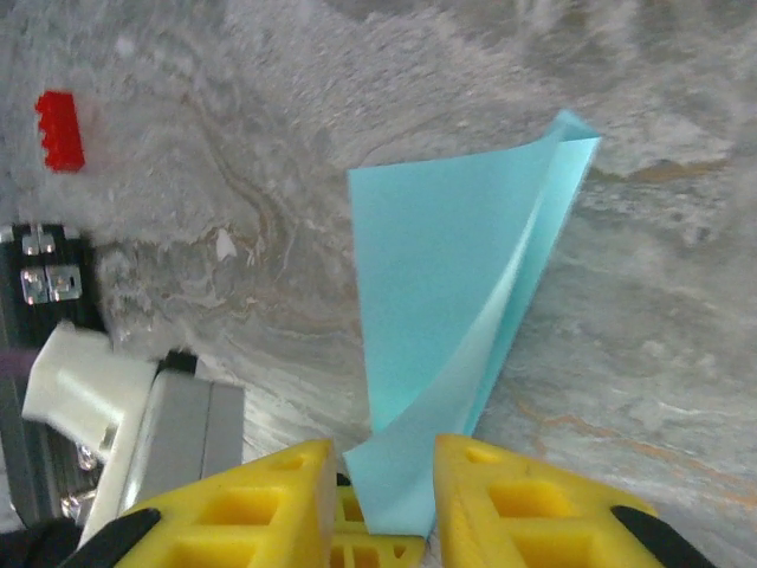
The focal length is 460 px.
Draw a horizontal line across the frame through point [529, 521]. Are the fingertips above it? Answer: yes
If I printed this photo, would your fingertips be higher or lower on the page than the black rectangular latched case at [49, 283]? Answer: lower
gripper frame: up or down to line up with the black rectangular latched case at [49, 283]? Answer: down
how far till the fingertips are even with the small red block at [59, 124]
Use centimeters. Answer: 34.7cm
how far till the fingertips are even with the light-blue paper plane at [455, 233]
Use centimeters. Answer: 7.8cm
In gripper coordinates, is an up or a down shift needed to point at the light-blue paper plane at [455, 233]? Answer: up
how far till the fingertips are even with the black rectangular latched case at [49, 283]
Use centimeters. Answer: 27.8cm
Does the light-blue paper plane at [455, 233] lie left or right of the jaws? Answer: right
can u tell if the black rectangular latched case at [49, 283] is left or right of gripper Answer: left
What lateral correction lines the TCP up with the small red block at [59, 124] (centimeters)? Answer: left: 27.6cm
